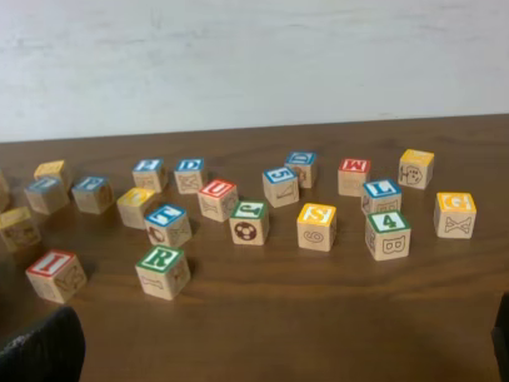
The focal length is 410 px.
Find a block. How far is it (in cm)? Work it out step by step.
Location: (56, 277)
Opposite edges: (36, 293), (78, 259)
Size in the image = √((78 − 36)² + (293 − 259)²) = 54 px
Actual size ≈ 4.4 cm
Distance from the camera = focal length × actual size / size in the image = 410 × 4.4 / 54 = 33.4 cm
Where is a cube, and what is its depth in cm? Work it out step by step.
Location: (318, 214)
Opposite edges: (313, 248), (319, 205)
Size in the image = √((319 − 313)² + (248 − 205)²) = 43 px
Actual size ≈ 3.9 cm
Distance from the camera = focal length × actual size / size in the image = 410 × 3.9 / 43 = 37.2 cm
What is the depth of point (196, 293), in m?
0.336
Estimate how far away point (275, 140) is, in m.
0.576
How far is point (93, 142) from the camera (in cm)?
62.8
